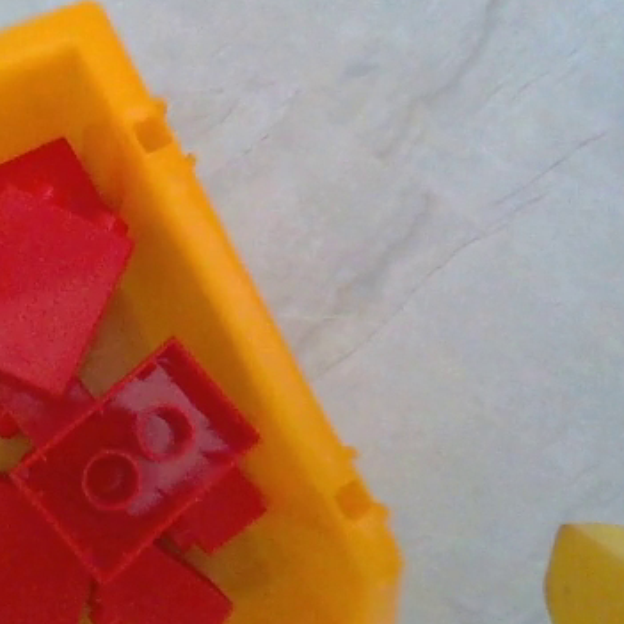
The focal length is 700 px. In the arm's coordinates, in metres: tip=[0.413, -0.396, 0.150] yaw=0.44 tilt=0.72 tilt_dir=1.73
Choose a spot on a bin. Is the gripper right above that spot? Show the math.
Bin: at (239, 342)
Where the gripper would land: (149, 523)
Gap right in the picture: about 0.016 m
Gap up in the picture: about 0.038 m
Picture right, in the arm's axes = (cos(yaw), sin(yaw)) = (cos(0.44), sin(0.44)) = (0.905, 0.426)
Picture up, in the arm's axes = (-sin(yaw), cos(yaw)) = (-0.426, 0.905)
Move = gap right * picture right + gap up * picture up = 0.016 * (0.905, 0.426) + 0.038 * (-0.426, 0.905) = (-0.002, 0.041) m
New position = tip + move = (0.413, -0.396) + (-0.002, 0.041) = (0.411, -0.355) m
Length of the move = sqrt((-0.002)^2 + 0.041^2) = 0.041 m
Lined up (within 0.02 m)? 0.041 >= 0.02, so no
